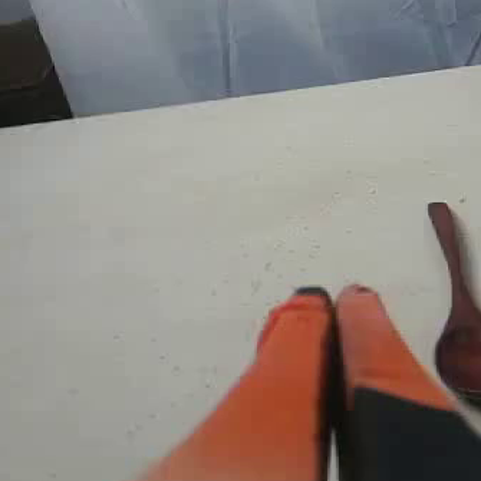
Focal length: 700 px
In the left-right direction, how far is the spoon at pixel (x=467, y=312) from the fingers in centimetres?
7.3 cm to the right
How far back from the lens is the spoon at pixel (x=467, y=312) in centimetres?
roughly 38.4 cm
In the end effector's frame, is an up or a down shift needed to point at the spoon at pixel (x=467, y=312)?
down
